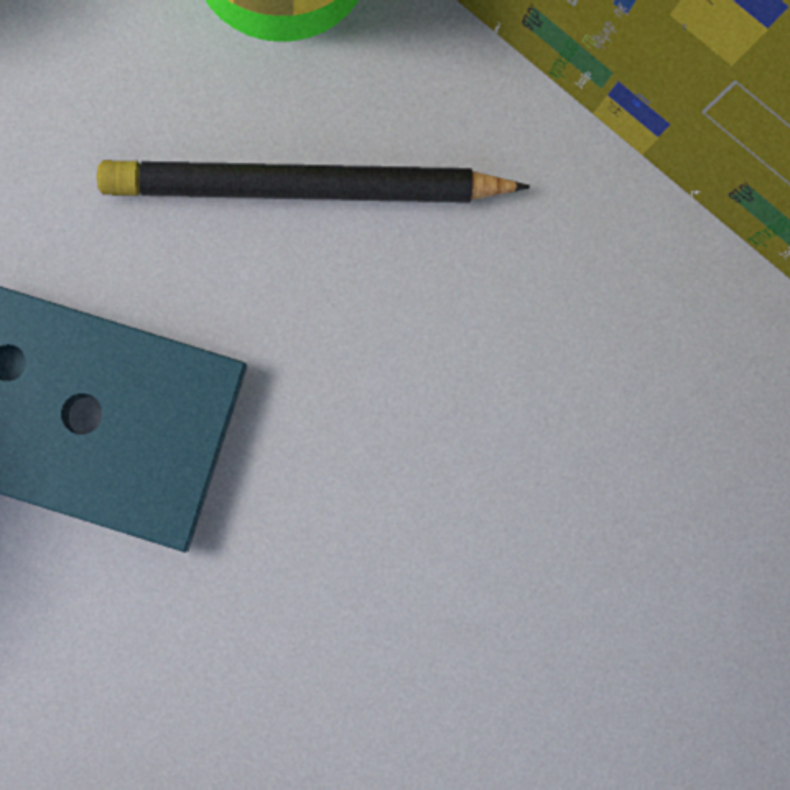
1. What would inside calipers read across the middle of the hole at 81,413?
0.009 m
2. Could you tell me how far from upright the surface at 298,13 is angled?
1 degree
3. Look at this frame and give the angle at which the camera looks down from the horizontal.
83 degrees
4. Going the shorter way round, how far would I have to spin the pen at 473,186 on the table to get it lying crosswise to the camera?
1 degree
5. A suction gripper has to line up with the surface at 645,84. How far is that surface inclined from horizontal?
90 degrees
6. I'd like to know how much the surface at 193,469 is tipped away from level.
0 degrees
